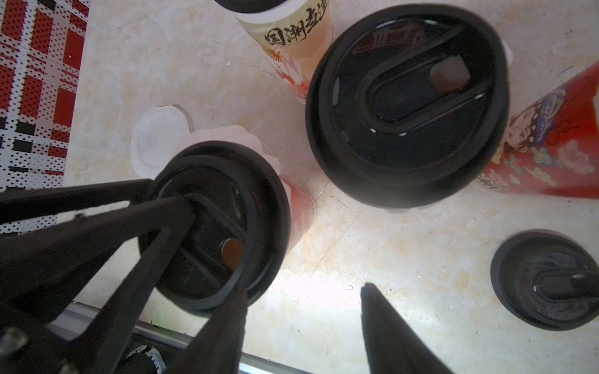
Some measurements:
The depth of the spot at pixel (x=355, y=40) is 94 mm.
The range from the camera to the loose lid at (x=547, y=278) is 206 mm.
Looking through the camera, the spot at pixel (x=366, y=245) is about 262 mm away.
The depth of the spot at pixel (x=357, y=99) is 93 mm.
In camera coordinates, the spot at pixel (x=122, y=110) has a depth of 369 mm.
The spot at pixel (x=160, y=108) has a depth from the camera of 345 mm.
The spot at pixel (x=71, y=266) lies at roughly 68 mm from the camera.
